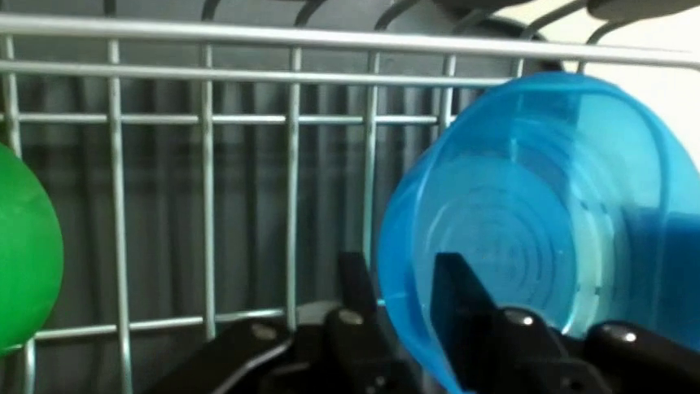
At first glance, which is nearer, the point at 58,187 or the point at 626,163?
the point at 58,187

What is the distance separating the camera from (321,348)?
0.405 ft

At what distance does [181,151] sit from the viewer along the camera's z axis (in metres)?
0.224

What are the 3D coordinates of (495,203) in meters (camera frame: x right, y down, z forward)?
(0.057, 0.003, 0.245)

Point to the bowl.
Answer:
[497, 217]

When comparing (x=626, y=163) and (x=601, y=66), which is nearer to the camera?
(x=626, y=163)

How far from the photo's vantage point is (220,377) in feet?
0.335

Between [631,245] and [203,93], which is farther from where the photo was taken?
[631,245]

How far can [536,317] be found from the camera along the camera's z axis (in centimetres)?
13.3

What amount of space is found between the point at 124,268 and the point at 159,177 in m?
0.040

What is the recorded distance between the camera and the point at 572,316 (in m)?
0.252

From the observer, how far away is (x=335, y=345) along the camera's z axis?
115mm

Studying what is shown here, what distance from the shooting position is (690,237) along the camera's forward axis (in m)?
0.229

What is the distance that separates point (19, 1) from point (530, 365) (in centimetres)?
19.7

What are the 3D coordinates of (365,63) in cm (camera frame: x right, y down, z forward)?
(0.6, -5.5, 25.1)

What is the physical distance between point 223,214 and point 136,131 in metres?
0.046

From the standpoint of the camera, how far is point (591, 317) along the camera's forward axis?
0.839 feet

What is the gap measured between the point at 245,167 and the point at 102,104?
0.191 ft
